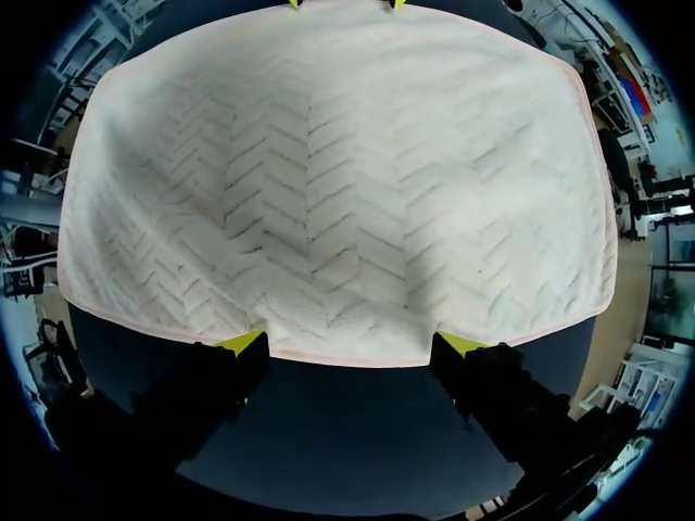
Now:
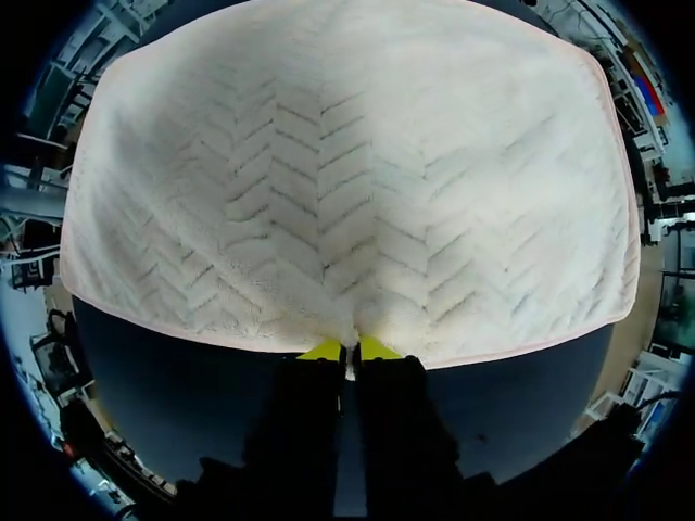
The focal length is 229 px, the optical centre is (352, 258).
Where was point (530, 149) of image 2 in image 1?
[503, 158]
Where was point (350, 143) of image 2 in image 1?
[334, 161]
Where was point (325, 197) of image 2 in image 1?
[313, 209]
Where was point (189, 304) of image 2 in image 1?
[186, 309]
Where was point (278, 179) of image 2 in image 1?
[270, 194]
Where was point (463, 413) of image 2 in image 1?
[448, 406]
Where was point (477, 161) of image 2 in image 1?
[450, 173]
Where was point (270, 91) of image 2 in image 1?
[262, 111]
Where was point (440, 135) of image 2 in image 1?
[416, 150]
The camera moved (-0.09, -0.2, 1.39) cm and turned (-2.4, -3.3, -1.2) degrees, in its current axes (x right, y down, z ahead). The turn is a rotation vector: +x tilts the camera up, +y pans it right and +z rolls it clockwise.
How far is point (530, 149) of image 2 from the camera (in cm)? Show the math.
Match in image 1: (503, 158)
Lens distortion: too large to triangulate
Estimated depth ≈ 10.7 cm
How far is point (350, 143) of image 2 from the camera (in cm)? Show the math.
Match in image 1: (334, 161)
Lens distortion: too large to triangulate
Estimated depth ≈ 11.1 cm
